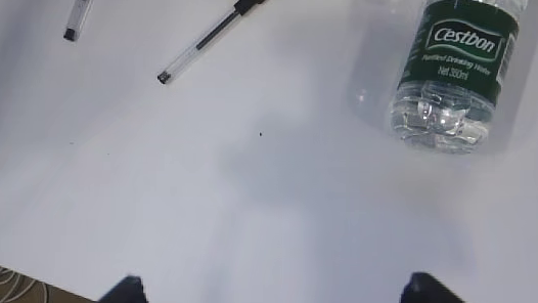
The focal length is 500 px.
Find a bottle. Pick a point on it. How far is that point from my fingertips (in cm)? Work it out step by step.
Where the fingertips would meet: at (271, 288), depth ≈ 12.1 cm
Bottle: at (452, 77), depth ≈ 29.6 cm
Ahead = object depth - fingertip depth = 29.6 - 12.1 = 17.5 cm
Right of the fingertips ≈ 10.5 cm
Down from the fingertips ≈ -8.8 cm
Straight-line distance = √(ahead² + right² + down²) = √(17.5² + 10.5² + (-8.8)²) = 22.2 cm
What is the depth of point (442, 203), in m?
0.342
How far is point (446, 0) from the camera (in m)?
0.310
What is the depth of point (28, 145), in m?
0.429
